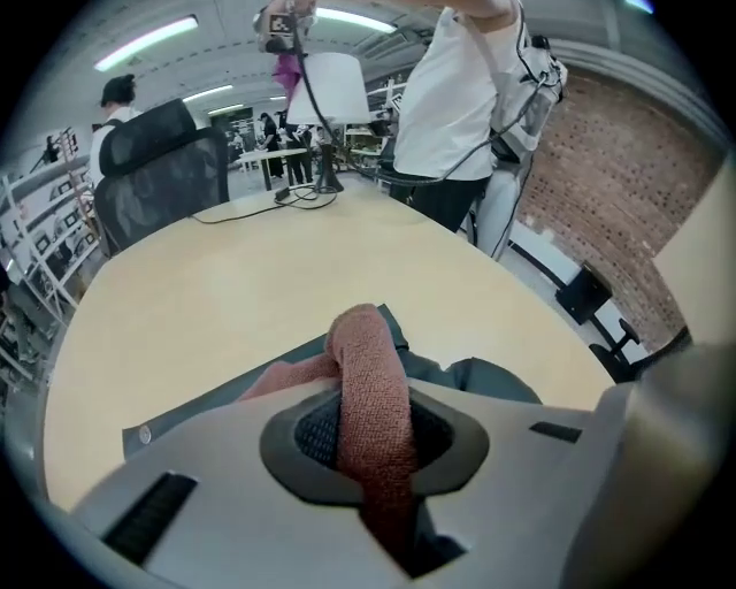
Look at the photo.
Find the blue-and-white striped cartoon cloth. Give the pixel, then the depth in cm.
This photo doesn't show any blue-and-white striped cartoon cloth.
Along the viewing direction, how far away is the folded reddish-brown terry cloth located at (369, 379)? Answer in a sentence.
That's 7.6 cm.
